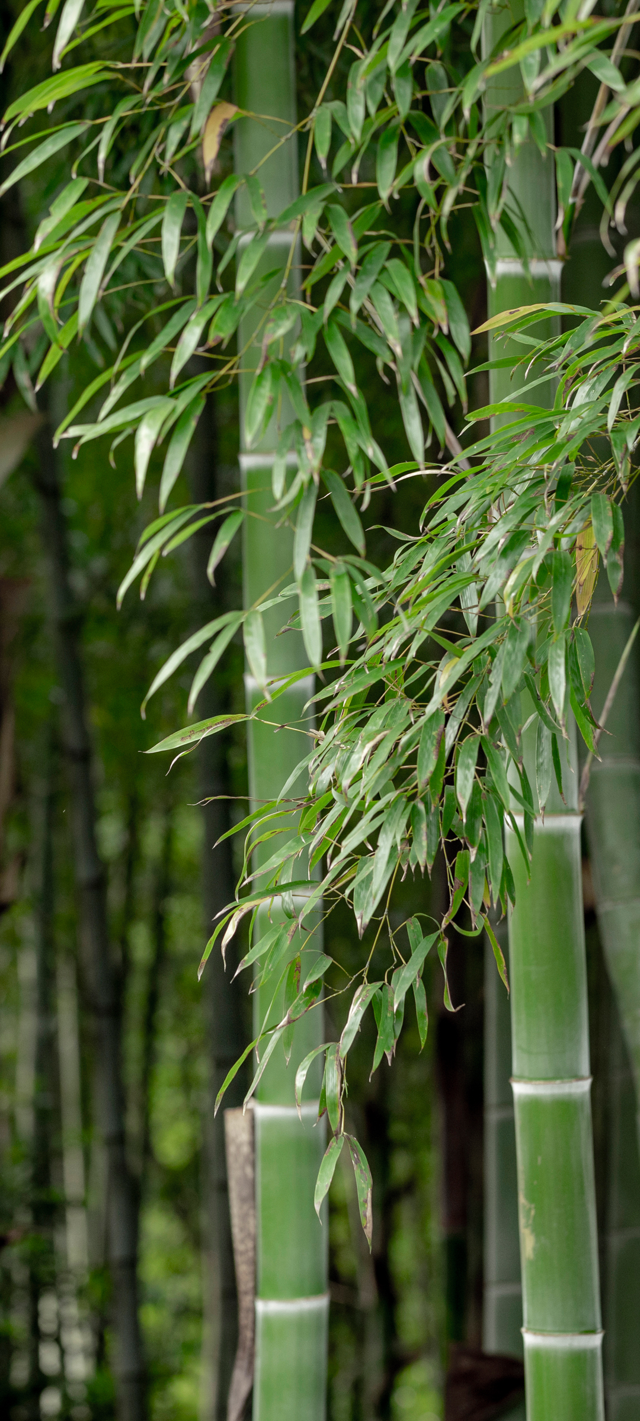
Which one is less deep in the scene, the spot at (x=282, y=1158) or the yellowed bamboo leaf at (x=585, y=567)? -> the yellowed bamboo leaf at (x=585, y=567)
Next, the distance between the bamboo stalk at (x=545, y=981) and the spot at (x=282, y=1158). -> 1 foot
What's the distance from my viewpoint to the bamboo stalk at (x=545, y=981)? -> 5 feet
